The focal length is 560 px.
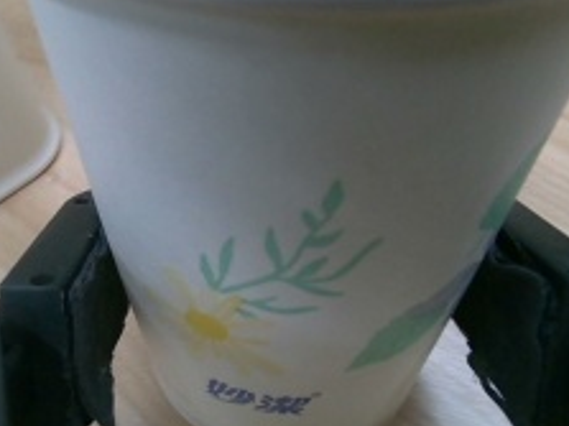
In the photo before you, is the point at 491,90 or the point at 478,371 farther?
the point at 478,371

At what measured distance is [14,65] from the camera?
0.417ft

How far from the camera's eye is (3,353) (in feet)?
0.211

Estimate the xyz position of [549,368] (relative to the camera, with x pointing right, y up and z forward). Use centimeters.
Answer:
(3.4, -2.0, 7.5)

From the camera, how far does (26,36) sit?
6.94 inches

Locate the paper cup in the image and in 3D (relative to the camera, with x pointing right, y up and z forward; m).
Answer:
(325, 149), at (0.003, 0.005, 0.046)

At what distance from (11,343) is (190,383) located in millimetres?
26

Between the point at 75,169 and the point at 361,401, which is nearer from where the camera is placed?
the point at 361,401

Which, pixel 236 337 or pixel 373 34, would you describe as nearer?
pixel 373 34

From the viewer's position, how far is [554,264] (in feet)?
0.246

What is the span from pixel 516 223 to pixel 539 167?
75mm

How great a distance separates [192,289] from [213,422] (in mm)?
32

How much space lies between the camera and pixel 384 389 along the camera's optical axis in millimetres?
80

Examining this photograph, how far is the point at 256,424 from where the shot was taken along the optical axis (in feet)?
0.268

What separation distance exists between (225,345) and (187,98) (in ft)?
0.118

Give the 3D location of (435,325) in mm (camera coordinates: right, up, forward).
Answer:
(20, -15, 76)

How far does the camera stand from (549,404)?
0.077m

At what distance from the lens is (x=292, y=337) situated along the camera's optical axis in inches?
2.58
